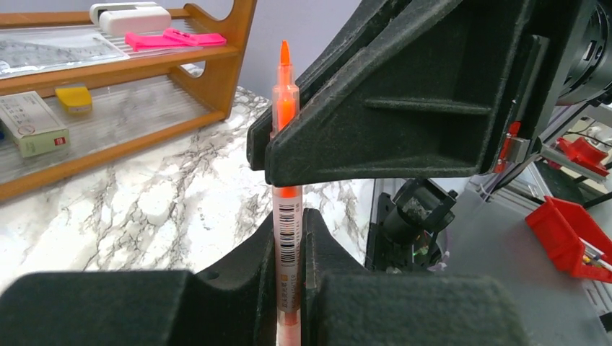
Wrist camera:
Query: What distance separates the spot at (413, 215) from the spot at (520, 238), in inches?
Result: 16.2
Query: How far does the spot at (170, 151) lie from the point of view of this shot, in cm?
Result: 53.0
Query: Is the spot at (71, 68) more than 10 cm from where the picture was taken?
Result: Yes.
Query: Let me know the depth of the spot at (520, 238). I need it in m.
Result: 0.720
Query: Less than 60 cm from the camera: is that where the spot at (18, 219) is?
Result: Yes.
